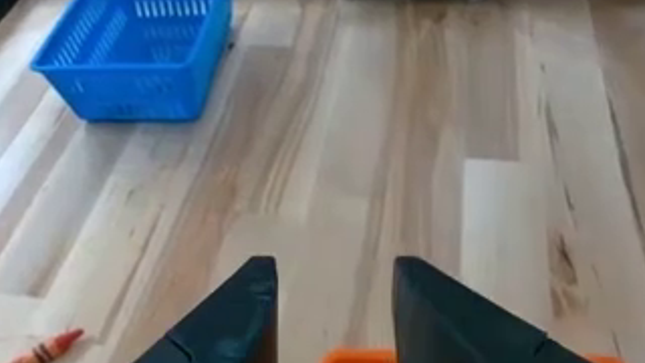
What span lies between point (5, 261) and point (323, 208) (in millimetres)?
190

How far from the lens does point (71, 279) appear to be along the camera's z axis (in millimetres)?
362

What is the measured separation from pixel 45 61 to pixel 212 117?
0.387 feet

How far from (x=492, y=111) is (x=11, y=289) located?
1.029 feet

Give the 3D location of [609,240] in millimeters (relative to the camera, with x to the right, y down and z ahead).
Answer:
(150, 31, 352)

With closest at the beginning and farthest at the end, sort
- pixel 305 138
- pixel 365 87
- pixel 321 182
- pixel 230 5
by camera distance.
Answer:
pixel 321 182 < pixel 305 138 < pixel 365 87 < pixel 230 5

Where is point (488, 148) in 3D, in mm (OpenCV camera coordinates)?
(101, -21, 408)

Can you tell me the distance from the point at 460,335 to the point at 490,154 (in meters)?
0.34

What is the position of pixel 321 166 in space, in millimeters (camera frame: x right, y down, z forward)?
(-1, -10, 409)

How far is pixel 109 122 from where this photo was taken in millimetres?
456

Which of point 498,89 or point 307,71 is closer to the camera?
point 498,89

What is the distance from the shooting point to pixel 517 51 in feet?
1.55

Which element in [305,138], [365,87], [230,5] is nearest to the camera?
[305,138]

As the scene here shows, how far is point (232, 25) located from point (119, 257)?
0.24m

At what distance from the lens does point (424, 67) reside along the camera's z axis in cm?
47.0

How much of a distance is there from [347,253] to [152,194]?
5.17 inches

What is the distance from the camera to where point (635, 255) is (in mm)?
345

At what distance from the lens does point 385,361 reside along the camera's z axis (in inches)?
10.02

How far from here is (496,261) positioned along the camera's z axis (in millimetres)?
349

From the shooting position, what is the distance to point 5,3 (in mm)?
577

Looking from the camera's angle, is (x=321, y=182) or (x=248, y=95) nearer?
(x=321, y=182)

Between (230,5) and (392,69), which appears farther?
(230,5)

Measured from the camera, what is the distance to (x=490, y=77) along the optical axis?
45.5cm
